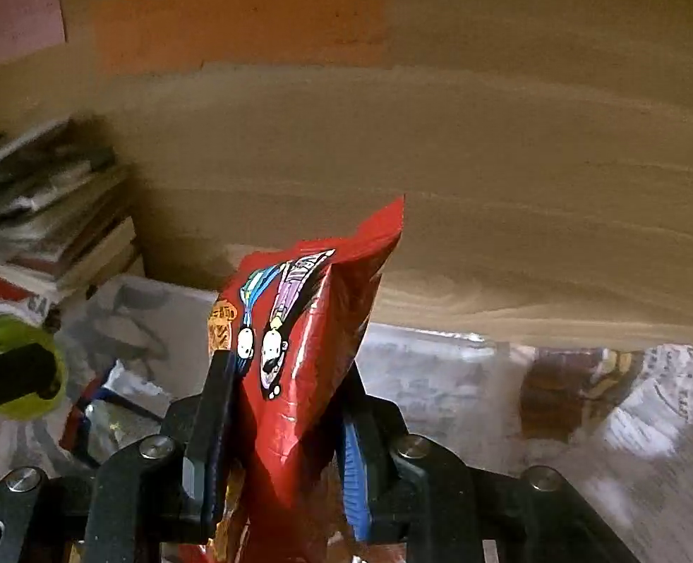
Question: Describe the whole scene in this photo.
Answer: A black gripper holds up a shiny red packet printed with cartoon figures in front of a wood-grain panel. Behind it are translucent plastic and printed paper, with a messy stack of books or papers on the left. Pieces of orange and pink paper show along the top edge.

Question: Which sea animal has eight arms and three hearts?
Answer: An octopus

Question: How far does the camera sit from the red snack packet near <298, 398>?
Answer: 0.087 m

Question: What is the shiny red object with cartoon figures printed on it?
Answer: A snack packet

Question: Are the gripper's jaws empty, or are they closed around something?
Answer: The jaws are closed around something.

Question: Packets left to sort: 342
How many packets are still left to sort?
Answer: There are 342 packets left to sort.

Question: How far back from the lens is the spot near <3, 336>?
Answer: 0.144 m

